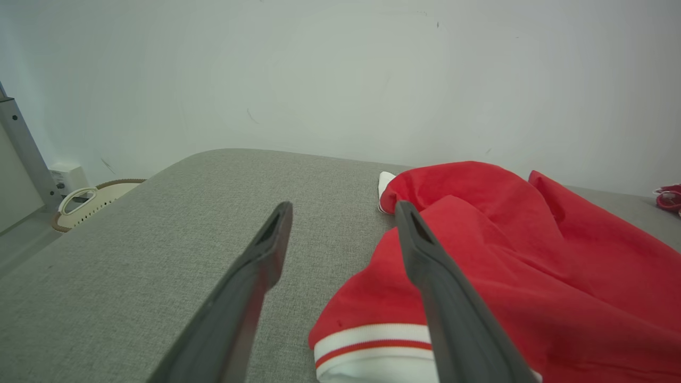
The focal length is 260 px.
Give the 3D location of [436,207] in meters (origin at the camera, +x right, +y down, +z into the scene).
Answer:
(0.084, 0.020, 0.218)

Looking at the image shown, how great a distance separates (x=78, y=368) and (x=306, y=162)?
328mm

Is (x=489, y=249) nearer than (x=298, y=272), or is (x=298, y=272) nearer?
(x=489, y=249)

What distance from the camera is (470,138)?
569 millimetres

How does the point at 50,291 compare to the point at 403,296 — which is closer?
the point at 403,296

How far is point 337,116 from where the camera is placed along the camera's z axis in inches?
22.66

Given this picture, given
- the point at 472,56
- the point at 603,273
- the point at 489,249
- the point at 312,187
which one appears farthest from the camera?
the point at 472,56

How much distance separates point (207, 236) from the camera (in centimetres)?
25.0

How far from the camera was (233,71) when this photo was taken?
55.6cm

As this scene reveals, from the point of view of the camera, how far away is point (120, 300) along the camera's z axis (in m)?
0.191

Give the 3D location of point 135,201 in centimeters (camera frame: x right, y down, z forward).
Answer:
(-24.5, 2.2, 31.1)

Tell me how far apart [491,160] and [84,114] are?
1000 mm

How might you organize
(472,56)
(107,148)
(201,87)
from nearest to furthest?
1. (472,56)
2. (201,87)
3. (107,148)

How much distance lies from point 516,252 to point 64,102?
3.174 ft

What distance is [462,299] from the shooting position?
0.206 feet

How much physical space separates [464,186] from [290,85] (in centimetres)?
43.0

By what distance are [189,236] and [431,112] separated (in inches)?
19.80

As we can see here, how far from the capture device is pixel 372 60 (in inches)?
20.51

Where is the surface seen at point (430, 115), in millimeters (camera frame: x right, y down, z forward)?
(202, -148, 555)

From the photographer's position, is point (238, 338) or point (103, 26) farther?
point (103, 26)

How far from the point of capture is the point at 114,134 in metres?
0.645

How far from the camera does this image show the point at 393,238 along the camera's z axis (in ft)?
0.584

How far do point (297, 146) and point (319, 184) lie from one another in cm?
28.8
